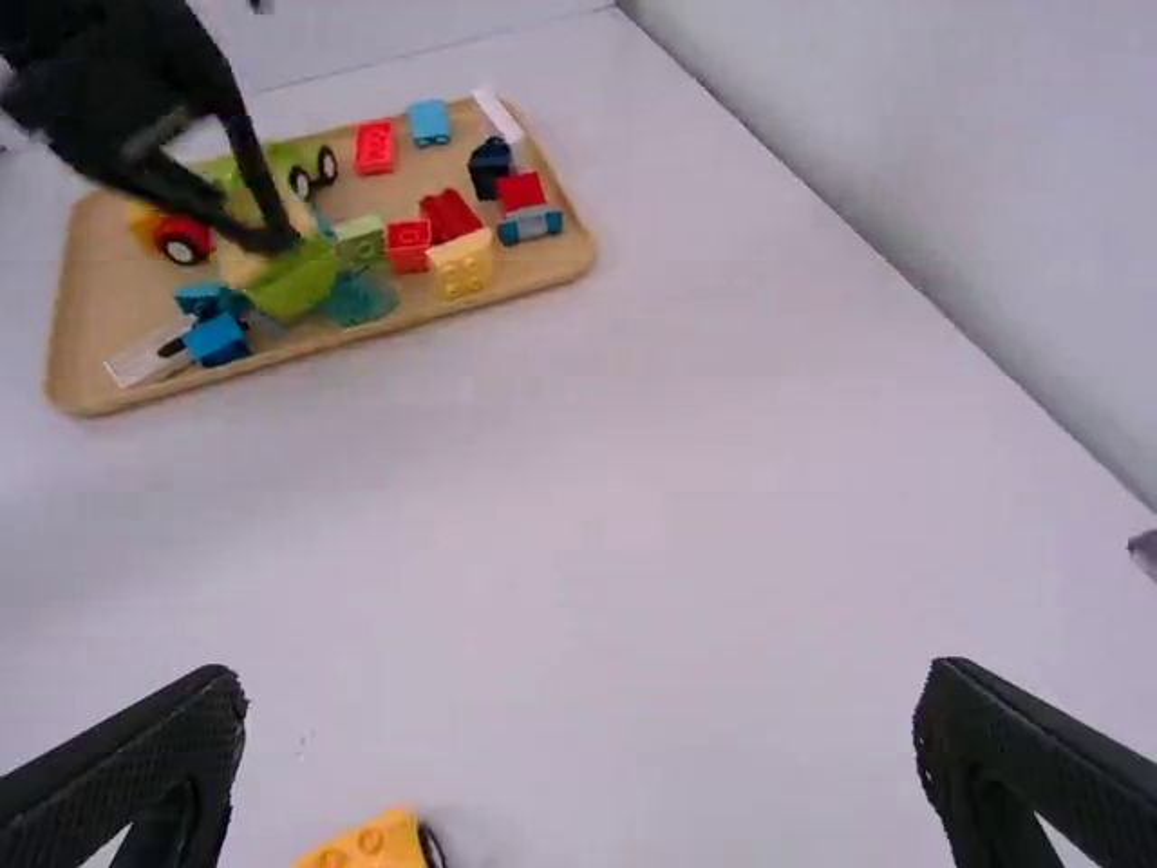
Query: For the pale yellow block near (463, 261), is its width over 6.6 cm?
Result: No.
Query: What's the distance from my viewpoint to the red block near (411, 235)? Roughly is fine.
Result: 51 cm.
Query: The wooden tray vs the wheel near (427, 832), which is nearer the lens?
Result: The wheel.
